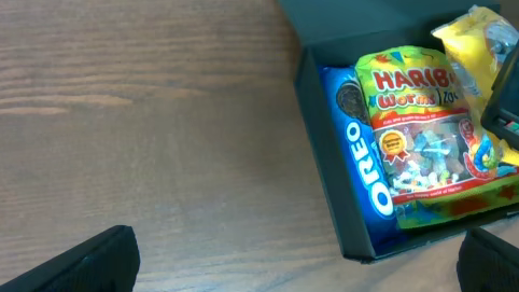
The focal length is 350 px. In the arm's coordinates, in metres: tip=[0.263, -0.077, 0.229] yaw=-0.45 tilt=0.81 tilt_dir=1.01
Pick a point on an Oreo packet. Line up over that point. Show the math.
Oreo packet: at (341, 86)
Going straight down, the gripper lands at: (262, 247)
Error right in the image ≈ 0.067 m
Error up in the image ≈ 0.142 m
Image right, in the arm's axes = (cos(yaw), sin(yaw)) = (cos(-0.45), sin(-0.45)) = (0.900, -0.435)
Image up, in the arm's axes = (-sin(yaw), cos(yaw)) = (0.435, 0.900)
Move = error right × image right + error up × image up = 0.067 × (0.900, -0.435) + 0.142 × (0.435, 0.900) = (0.122, 0.099) m
Goal = tip + move = (0.263, -0.077) + (0.122, 0.099) = (0.385, 0.022) m
Length of the move = √(0.122² + 0.099²) = 0.157 m
Already lined up (within 0.02 m)? 0.157 ≥ 0.02, so no
